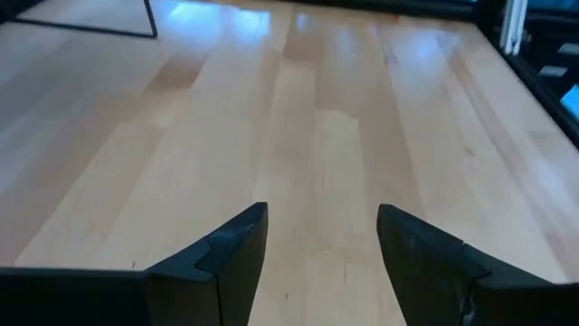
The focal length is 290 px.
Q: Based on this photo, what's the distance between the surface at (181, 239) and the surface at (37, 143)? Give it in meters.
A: 0.164 m
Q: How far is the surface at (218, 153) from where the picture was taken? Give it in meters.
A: 0.255 m
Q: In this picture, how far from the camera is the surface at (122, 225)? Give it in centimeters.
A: 20.3 cm
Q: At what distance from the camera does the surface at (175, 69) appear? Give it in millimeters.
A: 338 mm
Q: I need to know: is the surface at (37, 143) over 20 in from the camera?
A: nope
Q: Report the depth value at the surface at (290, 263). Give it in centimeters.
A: 19.5 cm
